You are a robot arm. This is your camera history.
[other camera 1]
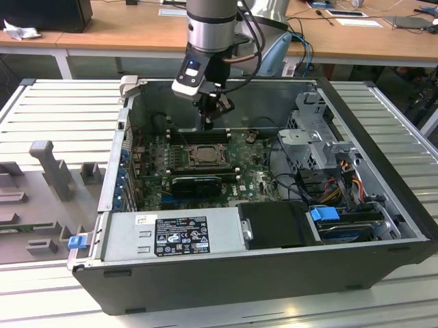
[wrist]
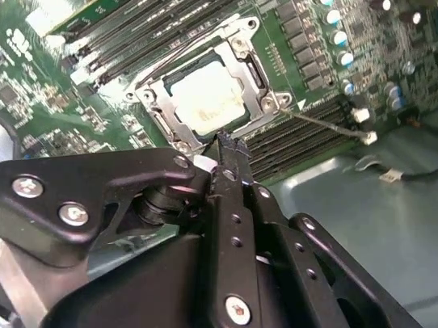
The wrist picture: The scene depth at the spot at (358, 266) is 10.5 centimeters.
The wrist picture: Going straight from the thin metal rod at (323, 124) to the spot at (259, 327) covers 20.0 centimeters.
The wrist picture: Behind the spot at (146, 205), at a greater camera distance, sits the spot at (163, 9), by 8.9 centimeters.
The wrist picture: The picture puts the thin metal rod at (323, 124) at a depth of 23.9 centimeters.
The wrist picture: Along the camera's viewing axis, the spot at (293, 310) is 7.5 centimeters out.
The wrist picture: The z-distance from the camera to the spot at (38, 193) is 6.7 centimeters.
